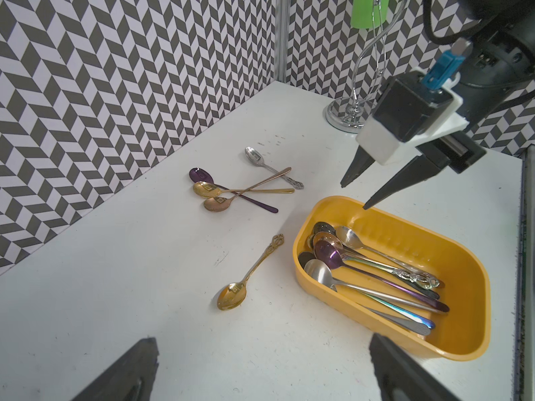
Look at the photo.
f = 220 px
[request] Is the gripper's aim off the dark purple spoon at pixel (201, 174) by no more than 2 inches? Yes or no?
[reply] No.
[request] Is the gripper's aim off the copper spoon at pixel (217, 204) by no more than 2 inches? Yes or no?
[reply] No.
[request] How far are you from the ornate gold spoon at pixel (233, 295)? Measure from the fingertips. Tell me briefly.
[reply] The separation between the fingertips and the ornate gold spoon at pixel (233, 295) measures 10.0 inches.
